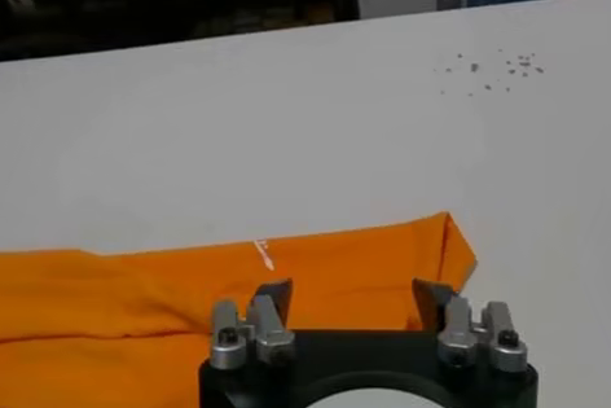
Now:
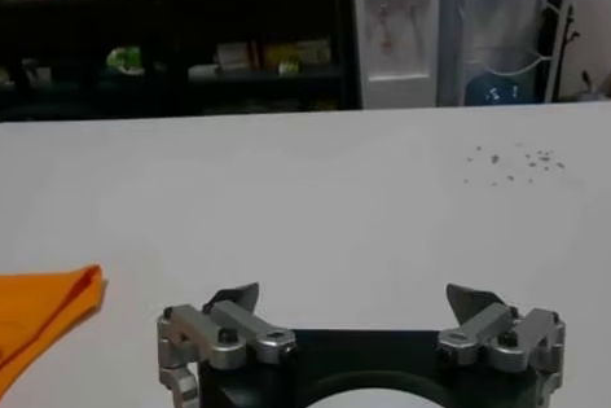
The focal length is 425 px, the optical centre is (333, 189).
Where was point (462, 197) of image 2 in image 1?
[439, 111]
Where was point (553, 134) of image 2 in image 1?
[538, 35]
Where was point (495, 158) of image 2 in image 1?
[474, 66]
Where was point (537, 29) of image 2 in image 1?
out of view
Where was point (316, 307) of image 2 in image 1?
[297, 228]
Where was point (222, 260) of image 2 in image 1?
[211, 190]
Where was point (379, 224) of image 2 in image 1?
[357, 145]
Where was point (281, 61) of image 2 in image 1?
out of view
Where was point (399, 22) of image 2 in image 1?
out of view
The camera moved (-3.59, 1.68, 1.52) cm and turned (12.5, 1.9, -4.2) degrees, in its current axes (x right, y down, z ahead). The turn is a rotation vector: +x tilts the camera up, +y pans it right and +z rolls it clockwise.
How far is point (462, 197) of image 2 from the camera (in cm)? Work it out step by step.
Match in image 1: (439, 111)
Lens distortion: small
With the camera's turn undone = (439, 111) rotated by (-12.5, -1.9, 4.2) degrees = (425, 212)
Parallax in x = 425 − 462 = -37 px
Pixels from centre = 425 − 333 = 92 px
Depth = (focal length × move right − pixels from centre × move ahead) ÷ parallax = (425 × (-3.59) − 92 × 1.52) ÷ (-37) = (-1525.75 − 139.84) ÷ (-37) = -1665.59 ÷ (-37) = 45.0 cm
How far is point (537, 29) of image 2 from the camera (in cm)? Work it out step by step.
Match in image 1: out of view, so can't triangulate
Estimated depth ≈ 180.1 cm
